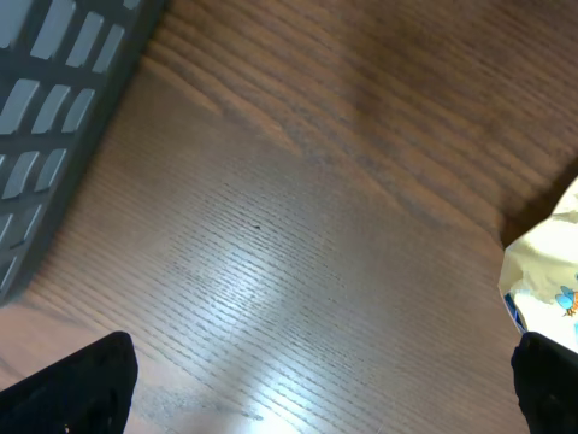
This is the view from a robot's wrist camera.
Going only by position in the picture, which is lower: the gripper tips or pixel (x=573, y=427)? Pixel (x=573, y=427).
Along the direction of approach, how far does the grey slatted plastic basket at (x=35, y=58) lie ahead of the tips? 3.7 inches.
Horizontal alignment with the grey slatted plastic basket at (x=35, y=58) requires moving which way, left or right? Left.
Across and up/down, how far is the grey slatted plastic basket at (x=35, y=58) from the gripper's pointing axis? Left: 4.4 inches, then up: 2.4 inches.
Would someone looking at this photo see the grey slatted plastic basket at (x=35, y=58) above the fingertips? Yes.
